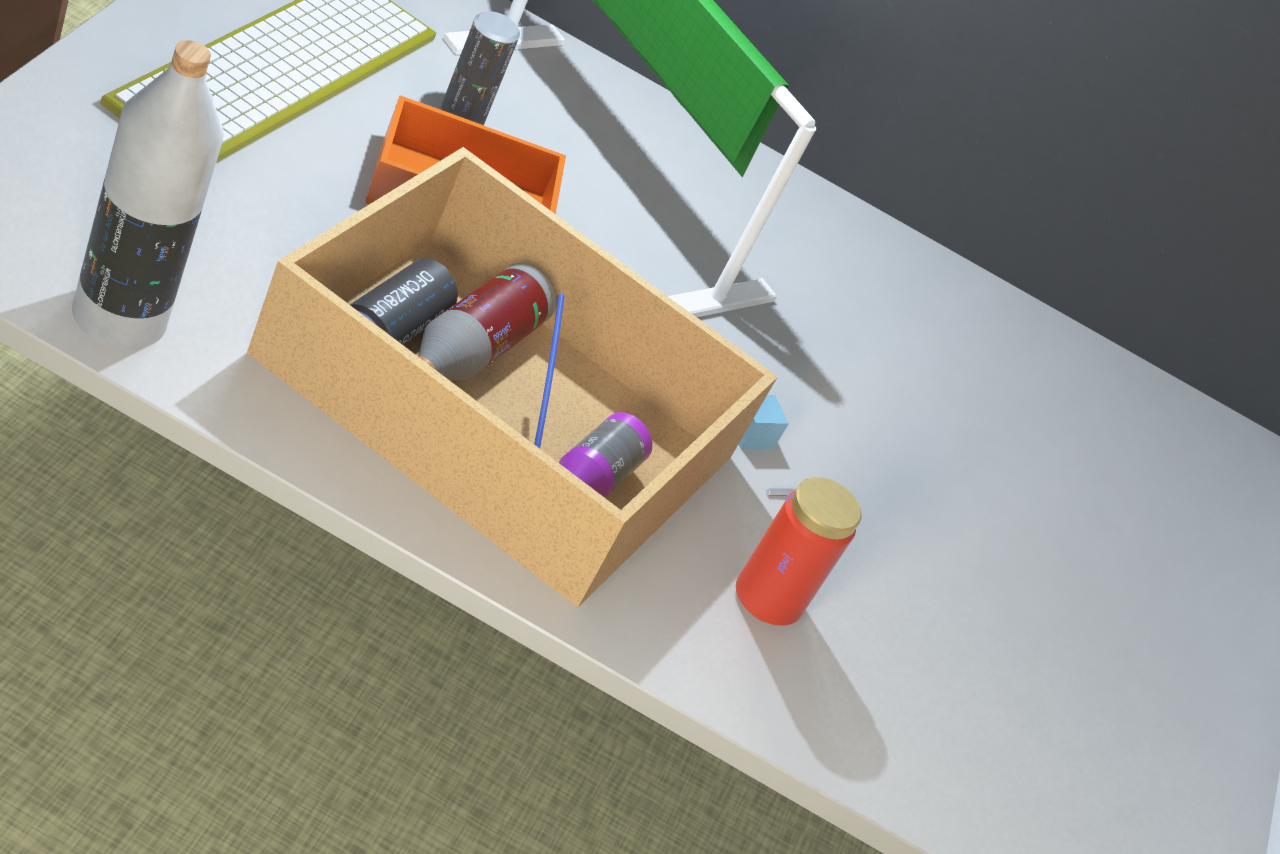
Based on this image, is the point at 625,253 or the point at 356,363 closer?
the point at 356,363

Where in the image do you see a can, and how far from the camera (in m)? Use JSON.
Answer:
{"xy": [481, 67], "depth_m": 2.261}

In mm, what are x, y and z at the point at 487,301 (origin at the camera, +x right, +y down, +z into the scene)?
(-150, -123, 2023)

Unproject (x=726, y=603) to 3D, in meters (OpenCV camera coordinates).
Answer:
(0.082, 0.168, 1.957)

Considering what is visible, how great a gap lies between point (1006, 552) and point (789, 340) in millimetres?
336

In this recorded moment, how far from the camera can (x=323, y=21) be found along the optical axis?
2348mm

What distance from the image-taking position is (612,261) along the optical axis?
6.754 ft

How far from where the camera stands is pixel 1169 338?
97.95 inches

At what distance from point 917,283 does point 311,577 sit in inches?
39.13

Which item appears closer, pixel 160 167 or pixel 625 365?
pixel 160 167

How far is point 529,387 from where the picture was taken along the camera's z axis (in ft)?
6.766

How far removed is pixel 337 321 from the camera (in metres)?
1.872

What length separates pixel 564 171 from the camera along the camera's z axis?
2.343 metres

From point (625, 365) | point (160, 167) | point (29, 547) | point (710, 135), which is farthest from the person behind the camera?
point (29, 547)

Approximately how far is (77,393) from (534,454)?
1.371 metres

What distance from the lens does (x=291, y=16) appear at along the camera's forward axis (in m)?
2.326

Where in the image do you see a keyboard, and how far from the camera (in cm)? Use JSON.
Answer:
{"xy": [294, 62], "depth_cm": 226.9}

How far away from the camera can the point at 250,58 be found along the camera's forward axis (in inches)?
88.50

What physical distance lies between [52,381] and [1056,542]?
1.524 metres
